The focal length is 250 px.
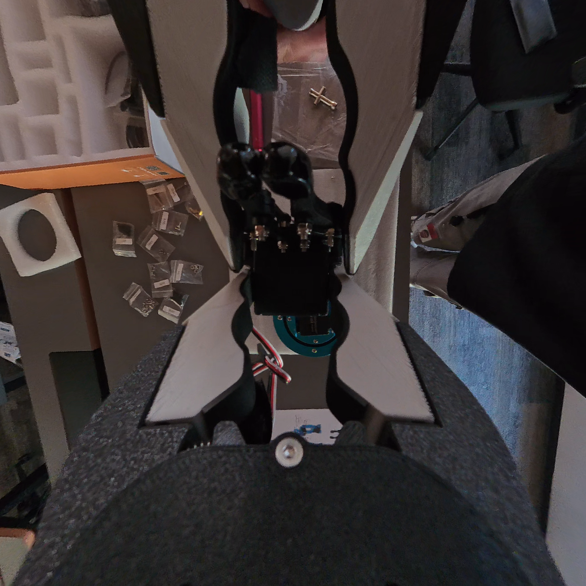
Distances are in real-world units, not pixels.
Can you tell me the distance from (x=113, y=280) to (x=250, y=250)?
1.485 ft

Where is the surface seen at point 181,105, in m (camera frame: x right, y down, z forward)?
(-0.037, -0.062, 0.082)

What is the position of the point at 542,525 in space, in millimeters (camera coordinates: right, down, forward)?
(1671, 1554, 1646)

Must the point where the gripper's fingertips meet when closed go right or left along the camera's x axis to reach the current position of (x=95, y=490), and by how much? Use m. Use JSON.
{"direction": "left", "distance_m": 0.039}

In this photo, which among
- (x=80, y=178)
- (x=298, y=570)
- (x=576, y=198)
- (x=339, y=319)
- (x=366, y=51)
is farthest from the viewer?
(x=80, y=178)

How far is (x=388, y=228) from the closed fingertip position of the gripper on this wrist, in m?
0.305

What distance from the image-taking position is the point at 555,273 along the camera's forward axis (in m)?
0.331

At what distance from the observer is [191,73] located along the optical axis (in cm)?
7.7

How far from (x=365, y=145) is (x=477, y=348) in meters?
1.829

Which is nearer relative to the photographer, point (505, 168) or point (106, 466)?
point (106, 466)

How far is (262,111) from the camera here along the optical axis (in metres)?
0.387

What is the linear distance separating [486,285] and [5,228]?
0.878 metres

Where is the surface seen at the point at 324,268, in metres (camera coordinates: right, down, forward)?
(0.016, -0.012, 0.122)

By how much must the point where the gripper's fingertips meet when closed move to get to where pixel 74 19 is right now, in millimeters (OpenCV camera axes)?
(-288, -345, 171)

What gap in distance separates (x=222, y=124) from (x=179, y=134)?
0.015 m

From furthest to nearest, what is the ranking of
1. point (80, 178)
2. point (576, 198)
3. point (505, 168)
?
point (505, 168), point (80, 178), point (576, 198)

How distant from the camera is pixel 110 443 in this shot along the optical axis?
56mm

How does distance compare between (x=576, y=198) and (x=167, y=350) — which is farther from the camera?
(x=576, y=198)

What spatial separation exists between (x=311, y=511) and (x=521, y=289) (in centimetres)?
49.8

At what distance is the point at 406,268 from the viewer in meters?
0.411

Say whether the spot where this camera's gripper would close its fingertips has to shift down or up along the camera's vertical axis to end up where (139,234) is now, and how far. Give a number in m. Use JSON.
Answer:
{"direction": "up", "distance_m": 0.089}

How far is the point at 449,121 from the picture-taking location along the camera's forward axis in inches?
51.70

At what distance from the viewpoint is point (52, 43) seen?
331 mm

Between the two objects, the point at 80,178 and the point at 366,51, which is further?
the point at 80,178

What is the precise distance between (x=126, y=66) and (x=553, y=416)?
245.3 cm

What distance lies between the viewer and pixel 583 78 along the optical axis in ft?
2.311

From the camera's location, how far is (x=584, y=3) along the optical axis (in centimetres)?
82.3
